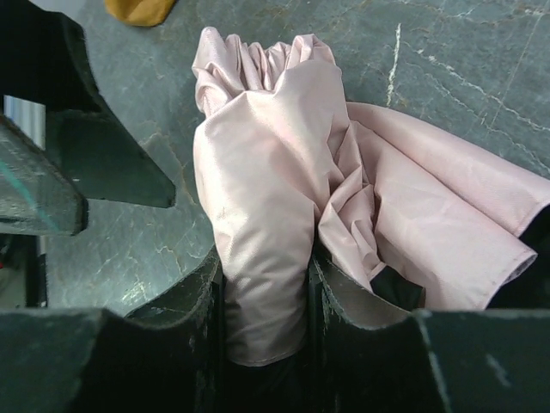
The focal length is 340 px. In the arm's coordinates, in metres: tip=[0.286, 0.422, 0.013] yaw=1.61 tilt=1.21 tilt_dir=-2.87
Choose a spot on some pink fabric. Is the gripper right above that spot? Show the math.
Pink fabric: at (293, 159)
Spot straight below the gripper: (289, 251)
Error right in the picture ≈ 0.031 m
Error up in the picture ≈ 0.023 m
Picture right, in the arm's axes = (cos(yaw), sin(yaw)) = (cos(1.61), sin(1.61)) = (-0.039, 0.999)
Picture up, in the arm's axes = (-sin(yaw), cos(yaw)) = (-0.999, -0.039)
Move = error right * picture right + error up * picture up = 0.031 * (-0.039, 0.999) + 0.023 * (-0.999, -0.039) = (-0.024, 0.030) m
Target = tip + move = (0.286, 0.422) + (-0.024, 0.030) = (0.262, 0.452) m
Distance to move = sqrt((-0.024)^2 + 0.030^2) = 0.038 m
Lined up (within 0.02 m)? 0.038 >= 0.02, so no
